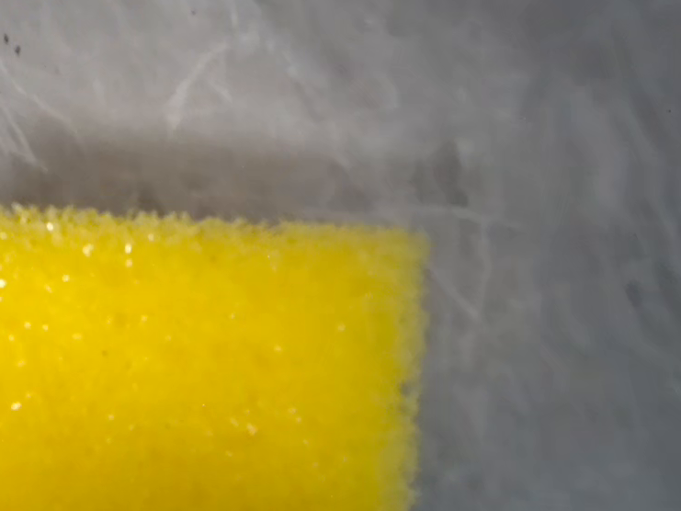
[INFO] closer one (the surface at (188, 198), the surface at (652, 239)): The surface at (188, 198)
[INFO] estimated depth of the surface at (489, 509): 12 cm
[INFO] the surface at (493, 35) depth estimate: 12 cm
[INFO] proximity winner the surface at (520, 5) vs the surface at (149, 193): The surface at (149, 193)
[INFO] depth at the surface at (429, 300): 12 cm
